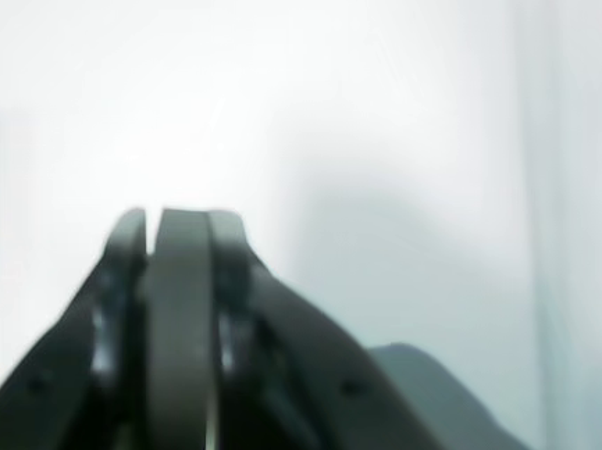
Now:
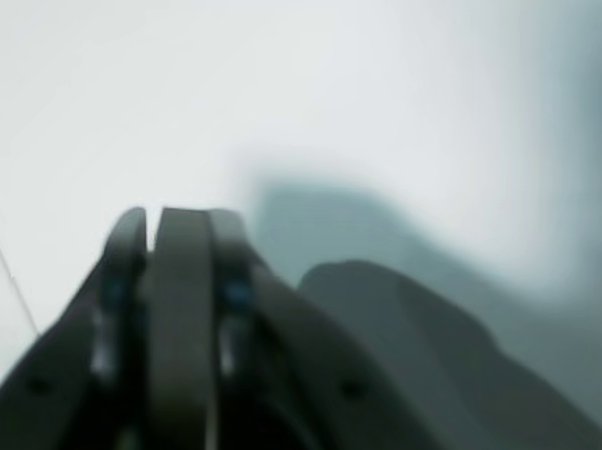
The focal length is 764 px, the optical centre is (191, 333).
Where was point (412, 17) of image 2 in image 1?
out of view
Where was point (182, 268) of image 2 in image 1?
on the gripper
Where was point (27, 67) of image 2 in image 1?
out of view
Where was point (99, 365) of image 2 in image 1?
on the gripper
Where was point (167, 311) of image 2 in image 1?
on the gripper
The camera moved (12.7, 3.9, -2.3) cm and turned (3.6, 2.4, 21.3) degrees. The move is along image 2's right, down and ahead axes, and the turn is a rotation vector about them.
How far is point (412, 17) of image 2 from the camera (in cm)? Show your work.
Same point in image 1: out of view, so can't triangulate
Depth ≈ 13.8 cm
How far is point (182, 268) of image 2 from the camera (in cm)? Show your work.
Same point in image 1: it moves with the camera, so can't triangulate
Depth ≈ 9.7 cm
